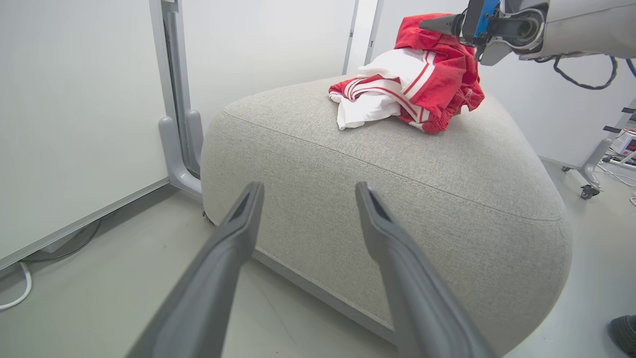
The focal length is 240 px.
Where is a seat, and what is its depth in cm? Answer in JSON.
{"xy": [397, 189], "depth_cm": 28.1}
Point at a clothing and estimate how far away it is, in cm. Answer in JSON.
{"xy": [422, 74], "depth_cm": 31.0}
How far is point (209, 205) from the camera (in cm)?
46.6
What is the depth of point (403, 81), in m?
0.310
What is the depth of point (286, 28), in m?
0.891
